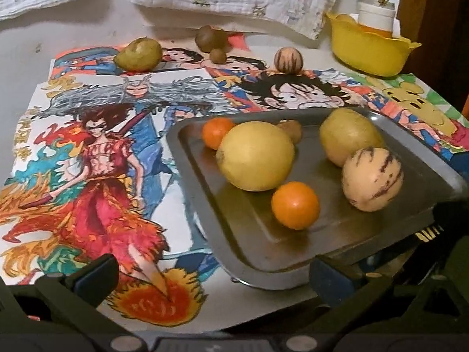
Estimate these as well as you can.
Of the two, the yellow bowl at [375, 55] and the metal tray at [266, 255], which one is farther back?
The yellow bowl
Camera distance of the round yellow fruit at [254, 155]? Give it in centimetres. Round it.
Approx. 21cm
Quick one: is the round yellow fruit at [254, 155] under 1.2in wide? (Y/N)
N
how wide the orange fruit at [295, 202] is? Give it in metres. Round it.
Approx. 0.03m
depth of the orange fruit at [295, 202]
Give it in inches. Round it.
Approx. 8in
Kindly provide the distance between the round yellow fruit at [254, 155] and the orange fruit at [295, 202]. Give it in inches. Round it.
Approx. 2in
